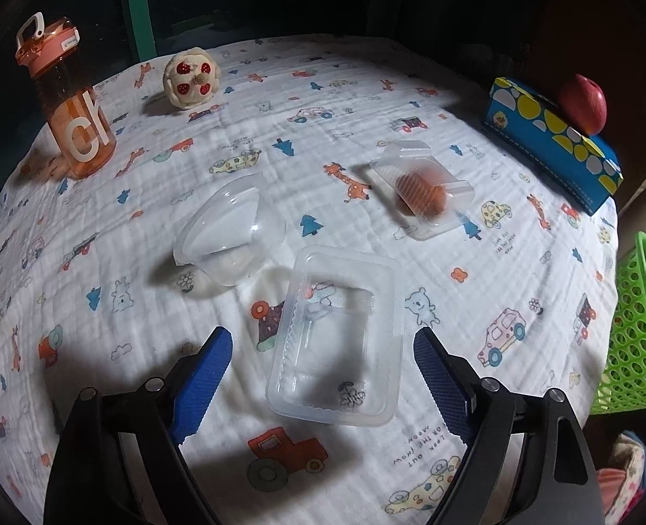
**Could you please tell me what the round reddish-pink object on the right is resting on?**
It is resting on a blue box with a yellow and white dotted pattern.

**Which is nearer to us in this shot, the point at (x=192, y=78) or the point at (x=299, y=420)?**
Closer: the point at (x=299, y=420)

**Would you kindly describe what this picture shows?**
Two gripper fingers with blue pads reach toward clear plastic containers on a patterned cloth, with a bottle, a small round item with red markings, and a blue box topped by a reddish-pink object farther back.

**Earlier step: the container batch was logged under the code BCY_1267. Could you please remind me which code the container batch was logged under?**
BCY_1267

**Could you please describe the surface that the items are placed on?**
The items are on a white cloth printed with cars, trees, giraffes and other small drawings.

